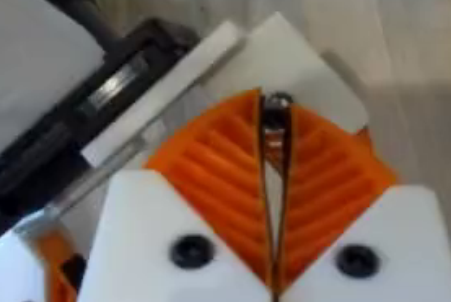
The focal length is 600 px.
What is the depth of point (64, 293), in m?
0.245
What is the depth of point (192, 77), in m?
0.219
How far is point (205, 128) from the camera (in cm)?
18.3
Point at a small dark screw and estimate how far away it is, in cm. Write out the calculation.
Location: (192, 247)
Opposite edges: (170, 252), (214, 252)
Span in the image = 214 - 170 = 44 px
Actual span ≈ 1.1 cm
Depth = focal length · actual span / span in the image = 600 · 1.1 / 44 = 15.0 cm
